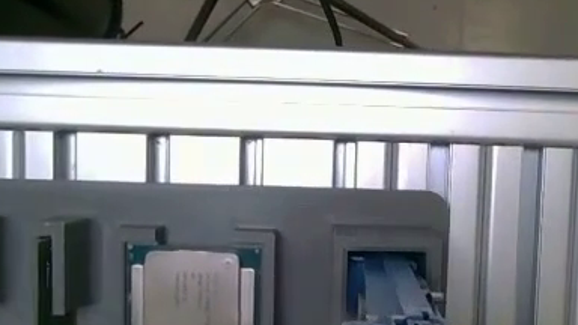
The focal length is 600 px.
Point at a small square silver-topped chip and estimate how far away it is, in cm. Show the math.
Location: (191, 288)
Edge pixels: (143, 303), (238, 303)
Span in pixels = 238 - 143 = 95 px
Real span: about 3.7 cm
Distance from the camera = focal length * real span / span in pixels = 600 * 3.7 / 95 = 23.4 cm
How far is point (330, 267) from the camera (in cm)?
23.8
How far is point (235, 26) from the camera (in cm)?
104.0
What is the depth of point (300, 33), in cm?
104.9
